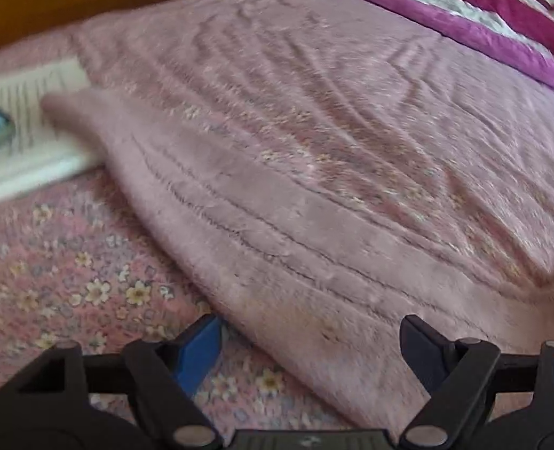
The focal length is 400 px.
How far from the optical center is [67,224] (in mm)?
187

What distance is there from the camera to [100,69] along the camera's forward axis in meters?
0.33

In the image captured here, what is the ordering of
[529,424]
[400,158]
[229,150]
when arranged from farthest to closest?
1. [400,158]
2. [229,150]
3. [529,424]

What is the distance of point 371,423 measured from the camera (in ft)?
0.48

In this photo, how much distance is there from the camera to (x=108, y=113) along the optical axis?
0.27 metres

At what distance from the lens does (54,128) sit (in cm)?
23.1

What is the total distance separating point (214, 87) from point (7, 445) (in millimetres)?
333

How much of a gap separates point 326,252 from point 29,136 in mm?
206

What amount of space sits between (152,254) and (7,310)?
0.08 m

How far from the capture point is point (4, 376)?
0.12m

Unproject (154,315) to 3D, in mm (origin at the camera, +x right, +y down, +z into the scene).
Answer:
(-54, 39, 166)

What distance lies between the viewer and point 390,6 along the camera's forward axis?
0.98 m

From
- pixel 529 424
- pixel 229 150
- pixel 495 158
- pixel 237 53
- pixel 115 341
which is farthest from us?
pixel 237 53

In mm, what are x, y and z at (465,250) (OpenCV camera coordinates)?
(126, 17, 246)

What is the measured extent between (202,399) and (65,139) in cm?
17.8

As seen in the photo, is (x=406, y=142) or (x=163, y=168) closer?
(x=163, y=168)

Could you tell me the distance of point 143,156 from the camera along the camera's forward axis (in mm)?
243

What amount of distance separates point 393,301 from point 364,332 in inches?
1.12

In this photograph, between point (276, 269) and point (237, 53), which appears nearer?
point (276, 269)

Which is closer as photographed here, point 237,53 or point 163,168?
point 163,168

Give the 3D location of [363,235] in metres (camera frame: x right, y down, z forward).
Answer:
(0.052, 0.006, 0.236)

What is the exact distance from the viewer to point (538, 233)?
0.956 ft

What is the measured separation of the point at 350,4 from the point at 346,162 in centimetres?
80.0
